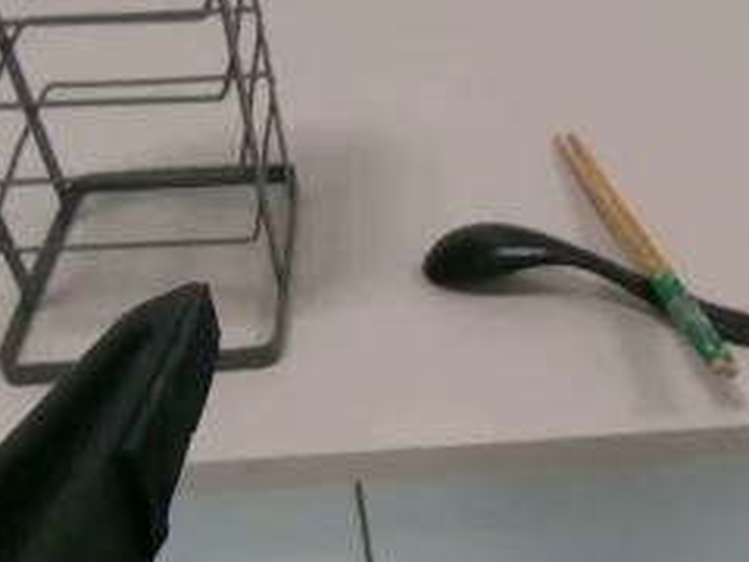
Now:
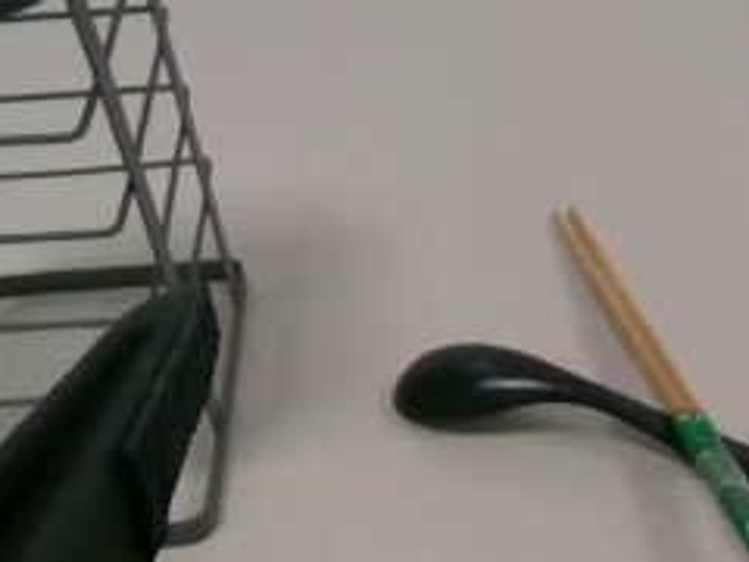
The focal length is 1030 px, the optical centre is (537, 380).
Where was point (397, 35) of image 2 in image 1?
out of view
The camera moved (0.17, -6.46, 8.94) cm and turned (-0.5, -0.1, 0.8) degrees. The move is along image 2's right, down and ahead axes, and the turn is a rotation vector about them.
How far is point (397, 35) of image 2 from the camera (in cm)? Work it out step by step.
Same point in image 1: out of view, so can't triangulate
Depth by eye ~ 66.1 cm
